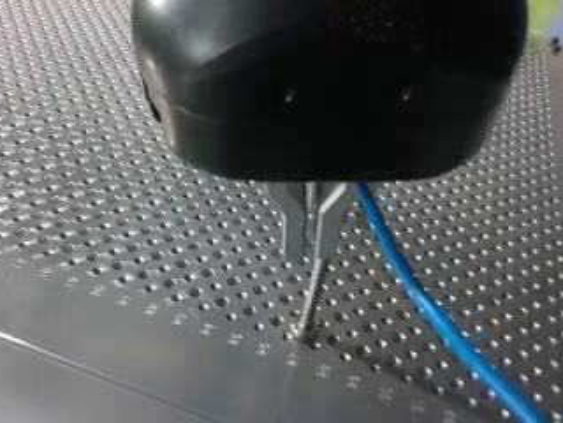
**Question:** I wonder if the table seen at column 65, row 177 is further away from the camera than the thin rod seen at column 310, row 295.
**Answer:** yep

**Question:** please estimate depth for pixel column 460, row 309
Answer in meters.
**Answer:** 0.385 m

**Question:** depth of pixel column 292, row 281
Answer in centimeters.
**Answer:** 38.9 cm

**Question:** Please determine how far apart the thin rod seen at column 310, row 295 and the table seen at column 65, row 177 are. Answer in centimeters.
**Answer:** 23.9 cm

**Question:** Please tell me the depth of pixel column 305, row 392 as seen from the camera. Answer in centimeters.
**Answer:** 32.0 cm

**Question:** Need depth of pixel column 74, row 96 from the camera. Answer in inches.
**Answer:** 20.9 in

